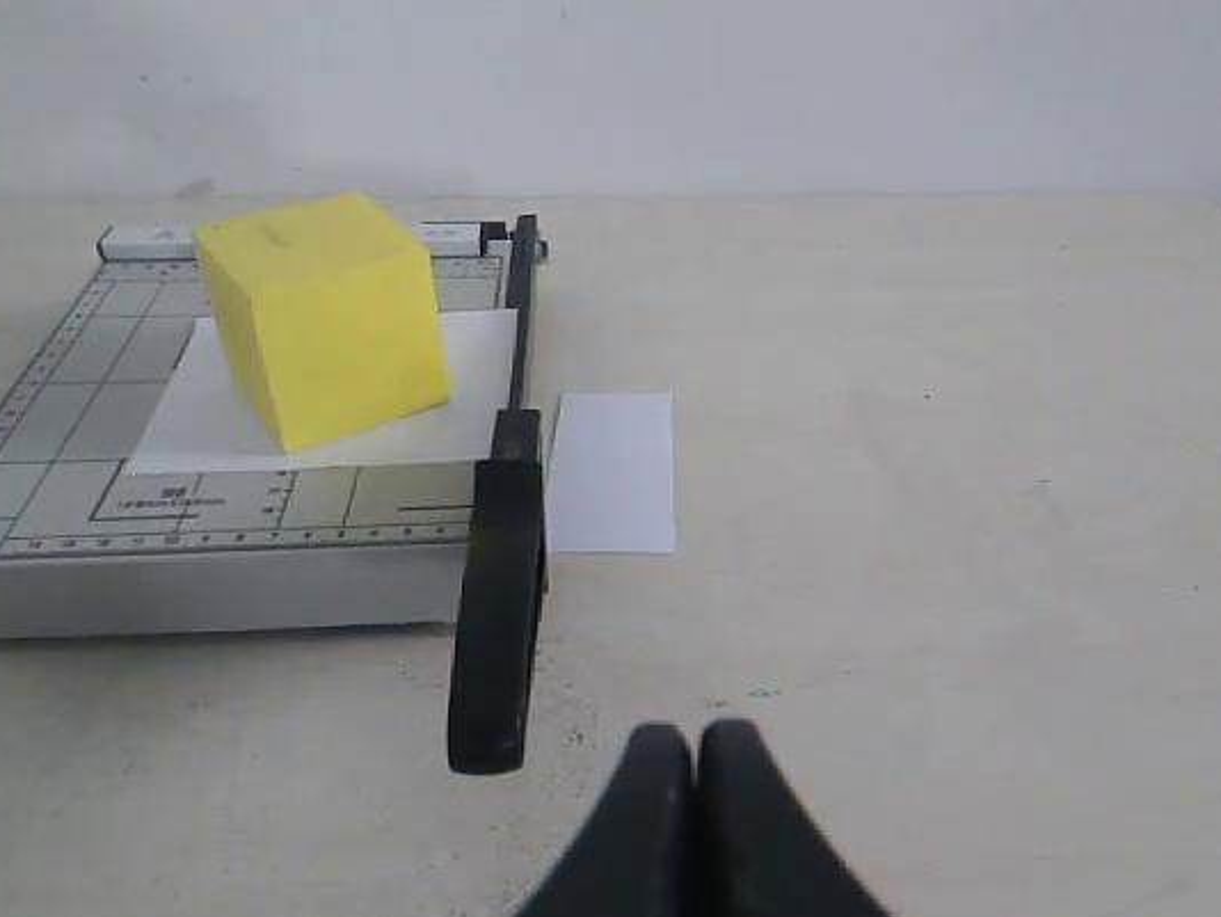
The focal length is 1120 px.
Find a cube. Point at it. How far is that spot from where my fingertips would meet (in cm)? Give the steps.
Where the fingertips would meet: at (696, 801), depth: about 12.0 cm
Cube: at (321, 286), depth: about 36.0 cm
Ahead = object depth - fingertip depth = 36.0 - 12.0 = 24.0 cm
Right of the fingertips: about -12.0 cm
Down from the fingertips: about -10.0 cm
Total distance = sqrt(ahead^2 + right^2 + down^2) = sqrt(24.0^2 + (-12.0)^2 + (-10.0)^2) = 28.6 cm
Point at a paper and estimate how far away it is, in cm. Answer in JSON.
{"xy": [204, 428], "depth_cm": 39.8}
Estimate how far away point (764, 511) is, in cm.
42.7
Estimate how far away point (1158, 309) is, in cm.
56.3
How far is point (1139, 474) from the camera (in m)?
0.451
